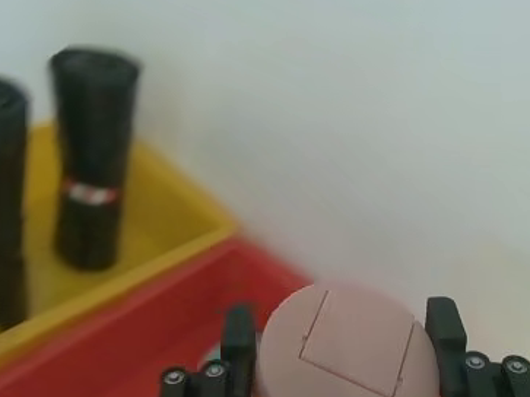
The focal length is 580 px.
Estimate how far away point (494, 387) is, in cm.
13.7
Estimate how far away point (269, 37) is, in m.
0.35
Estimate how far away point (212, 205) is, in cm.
41.3
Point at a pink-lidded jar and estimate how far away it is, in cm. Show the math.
Pixel: (346, 358)
Edge pixels: (256, 374), (434, 354)
Apparent size = √((434 − 256)² + (374 − 354)²) = 179 px
Physical size ≈ 4.4 cm
Distance = focal length × physical size ÷ apparent size = 580 × 4.4 ÷ 179 = 14.3 cm
